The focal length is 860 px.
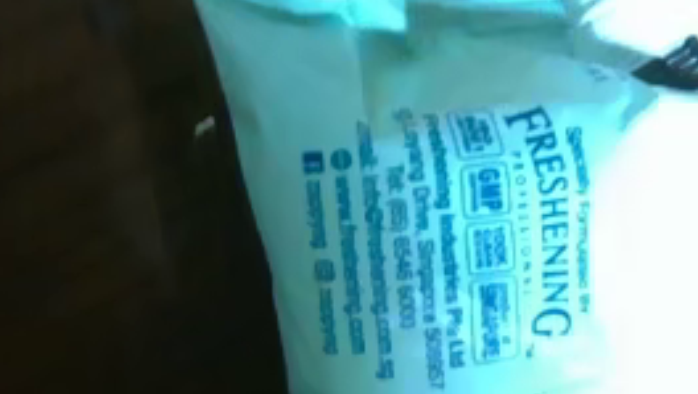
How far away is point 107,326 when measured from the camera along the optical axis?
3.37 inches

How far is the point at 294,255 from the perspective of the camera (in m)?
0.069

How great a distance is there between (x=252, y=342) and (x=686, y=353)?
42 millimetres

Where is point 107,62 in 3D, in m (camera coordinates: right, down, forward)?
(-0.024, -0.013, 0.083)

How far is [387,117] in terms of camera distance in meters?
0.067

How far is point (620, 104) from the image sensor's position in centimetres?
7.1

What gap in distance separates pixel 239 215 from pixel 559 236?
35 mm

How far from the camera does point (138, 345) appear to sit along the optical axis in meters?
0.087

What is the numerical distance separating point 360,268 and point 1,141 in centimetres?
3.8

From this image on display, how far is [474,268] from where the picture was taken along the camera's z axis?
6.8 centimetres

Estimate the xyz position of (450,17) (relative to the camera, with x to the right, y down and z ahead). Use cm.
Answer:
(0.9, -1.6, 7.7)

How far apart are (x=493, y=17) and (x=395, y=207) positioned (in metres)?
0.023

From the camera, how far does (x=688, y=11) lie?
0.080 meters

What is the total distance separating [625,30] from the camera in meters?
0.080

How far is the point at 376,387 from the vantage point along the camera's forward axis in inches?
2.71

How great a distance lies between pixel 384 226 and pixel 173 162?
0.096ft

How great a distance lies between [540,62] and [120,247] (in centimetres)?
4.4

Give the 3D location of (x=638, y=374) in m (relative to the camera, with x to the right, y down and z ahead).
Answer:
(0.024, 0.015, 0.075)
